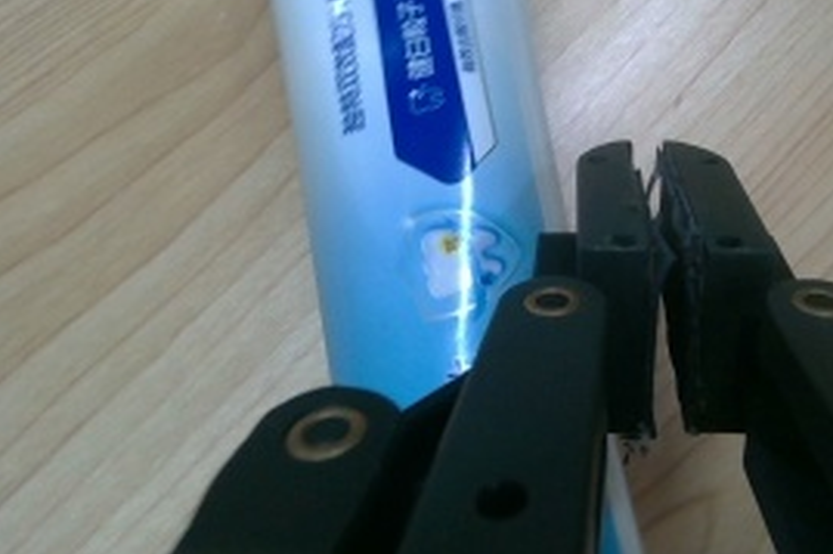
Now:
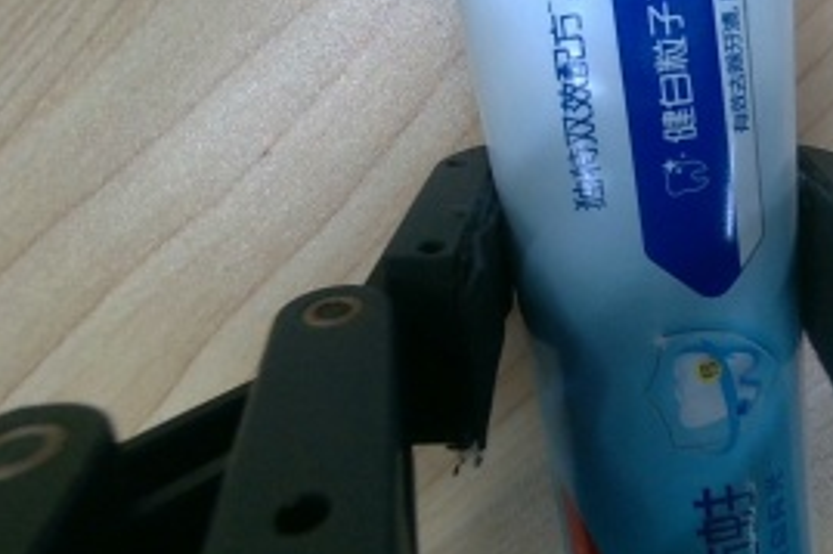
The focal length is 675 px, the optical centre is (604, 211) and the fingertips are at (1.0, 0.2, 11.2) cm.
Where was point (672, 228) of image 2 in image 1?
[418, 139]
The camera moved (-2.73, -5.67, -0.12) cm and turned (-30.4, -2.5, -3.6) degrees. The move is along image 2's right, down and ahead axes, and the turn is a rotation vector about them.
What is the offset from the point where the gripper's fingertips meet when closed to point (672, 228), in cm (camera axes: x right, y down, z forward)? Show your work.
Same point in image 1: (418, 139)
Lens distortion: small
Without the rotation = (418, 139) rotated by (30.4, 2.5, 3.6) degrees = (429, -299)
Disparity in y = -299 - 228 = -527 px
Pixels from centre = -299 - 211 = -510 px
Depth = (focal length * move down - pixels from centre * move ahead) / disparity = (675 * (-5.67) - (-510) * (-0.12)) / (-527) = (-3827.25 - 61.2) / (-527) = -3888.45 / (-527) = 7.4 cm
Right of the camera = (x - centre x) * depth / focal length = (672 - 604) * 7.4 / 675 = 0.7 cm
Down from the camera = (y - centre y) * depth / focal length = (228 - 211) * 7.4 / 675 = 0.2 cm
Offset = (right, down, depth) - fingertips = (0.7, 0.2, 7.4) - (1.0, 0.2, 11.2) = (-0.3, 0.0, -3.8) cm
Is that point where the fingertips would close? maybe
